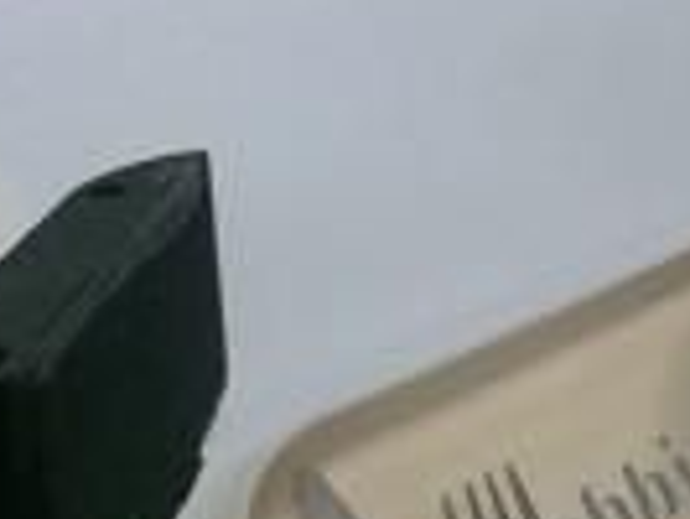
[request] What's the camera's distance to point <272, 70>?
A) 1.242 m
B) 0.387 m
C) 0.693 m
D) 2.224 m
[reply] B
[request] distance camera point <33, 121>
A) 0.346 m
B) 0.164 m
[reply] A
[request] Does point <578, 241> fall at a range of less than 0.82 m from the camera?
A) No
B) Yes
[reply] B
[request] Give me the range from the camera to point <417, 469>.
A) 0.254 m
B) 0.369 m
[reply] A
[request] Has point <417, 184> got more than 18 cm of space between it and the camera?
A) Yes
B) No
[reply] A
